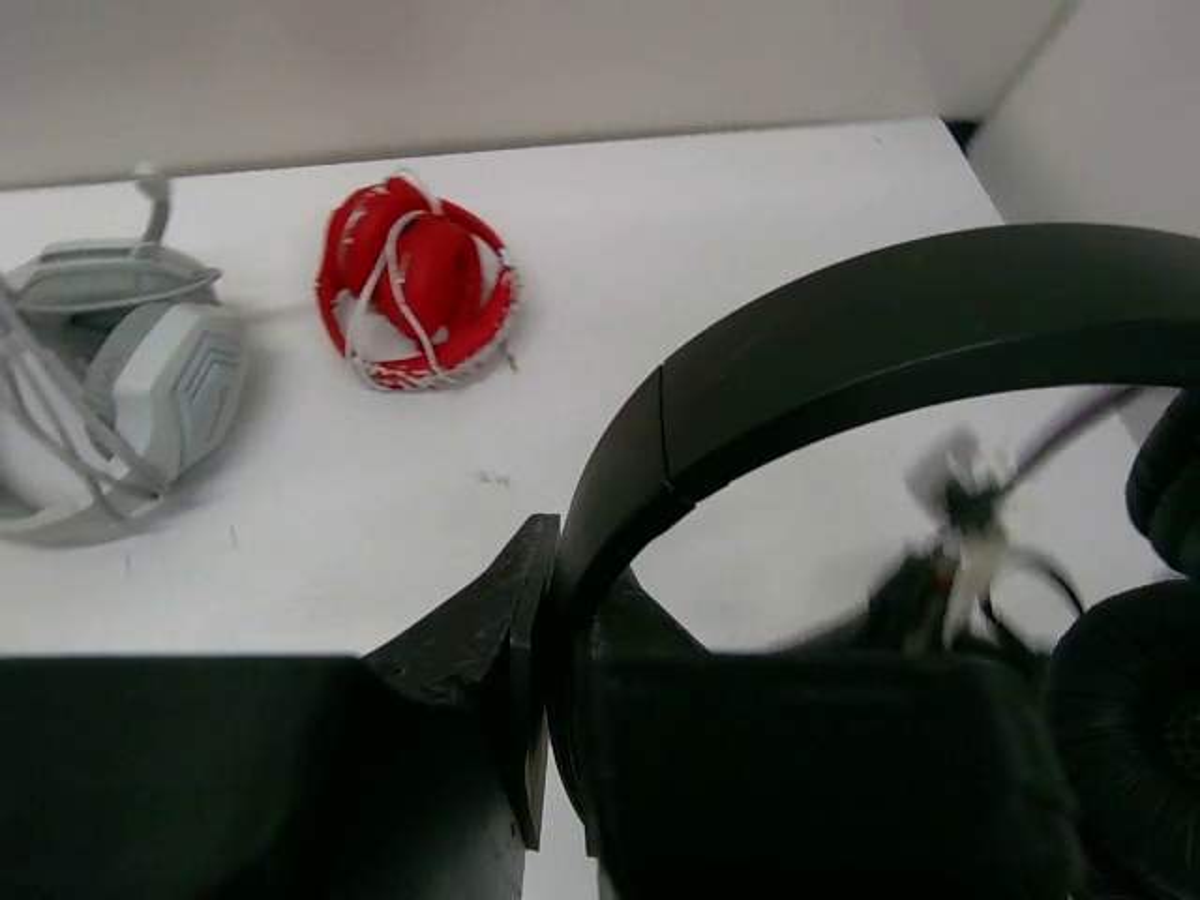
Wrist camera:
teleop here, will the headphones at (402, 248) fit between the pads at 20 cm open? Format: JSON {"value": true}
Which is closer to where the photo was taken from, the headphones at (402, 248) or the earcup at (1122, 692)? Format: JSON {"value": "earcup"}
